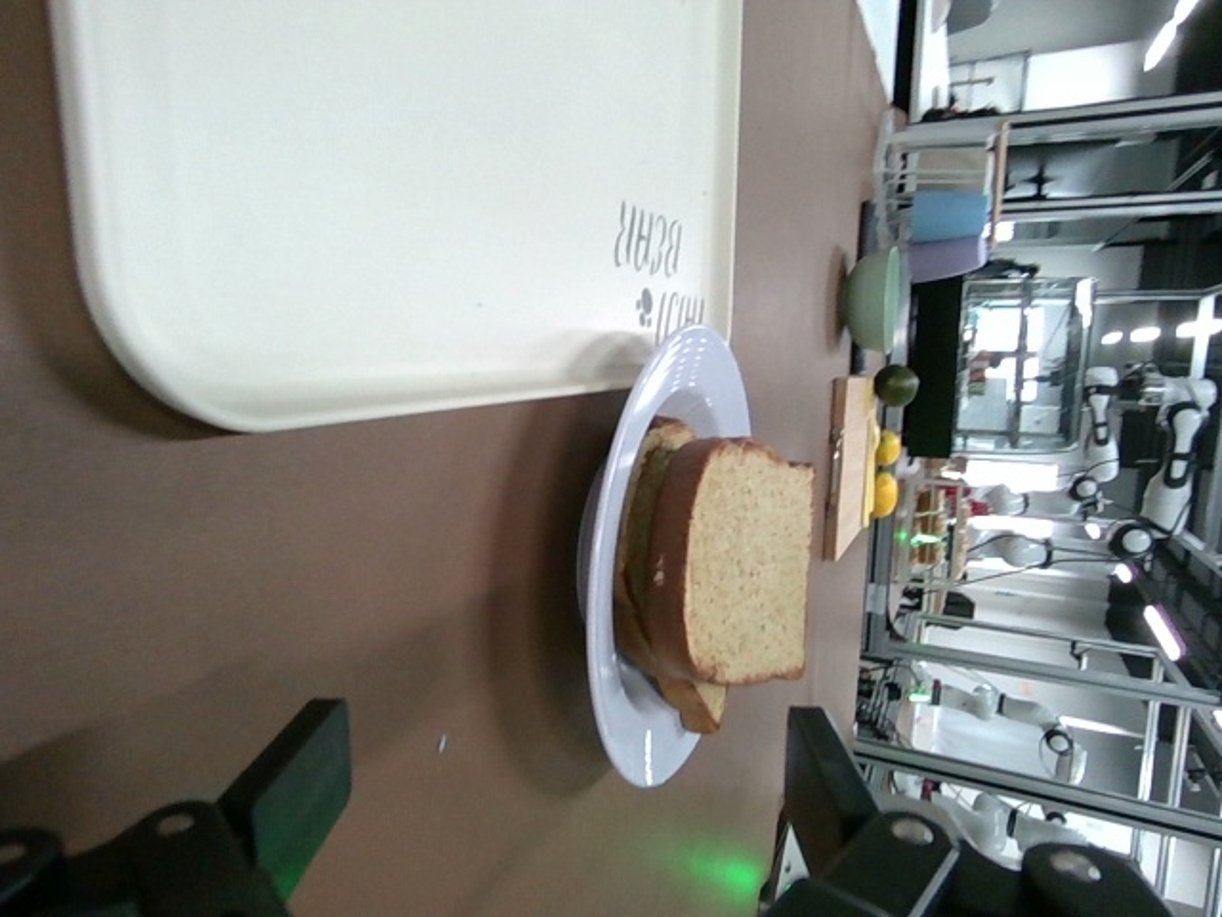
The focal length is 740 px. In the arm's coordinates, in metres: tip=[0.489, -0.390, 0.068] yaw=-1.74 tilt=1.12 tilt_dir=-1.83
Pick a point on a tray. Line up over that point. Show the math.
Tray: at (371, 209)
Going straight down, the gripper lands at: (322, 683)
Gap right in the picture ≈ 0.028 m
Gap up in the picture ≈ 0.125 m
Picture right, in the arm's axes = (cos(yaw), sin(yaw)) = (cos(-1.74), sin(-1.74)) = (-0.168, -0.986)
Picture up, in the arm's axes = (-sin(yaw), cos(yaw)) = (0.986, -0.168)
Move = gap right × picture right + gap up × picture up = 0.028 × (-0.168, -0.986) + 0.125 × (0.986, -0.168) = (0.119, -0.049) m
Target = tip + move = (0.489, -0.390) + (0.119, -0.049) = (0.608, -0.439) m
Length of the move = √(0.119² + (-0.049)²) = 0.129 m
Lined up to begin with (within 0.02 m)? 0.129 ≥ 0.02, so no
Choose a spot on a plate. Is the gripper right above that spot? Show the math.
Plate: at (690, 383)
Going straight down, the gripper lands at: (322, 683)
Gap right in the picture ≈ 0.212 m
Gap up in the picture ≈ 0.067 m
Picture right, in the arm's axes = (cos(yaw), sin(yaw)) = (cos(-1.74), sin(-1.74)) = (-0.168, -0.986)
Picture up, in the arm's axes = (-sin(yaw), cos(yaw)) = (0.986, -0.168)
Move = gap right × picture right + gap up × picture up = 0.212 × (-0.168, -0.986) + 0.067 × (0.986, -0.168) = (0.030, -0.220) m
Target = tip + move = (0.489, -0.390) + (0.030, -0.220) = (0.519, -0.610) m
Length of the move = √(0.030² + (-0.220)²) = 0.222 m
Lined up (within 0.02 m)? 0.222 ≥ 0.02, so no
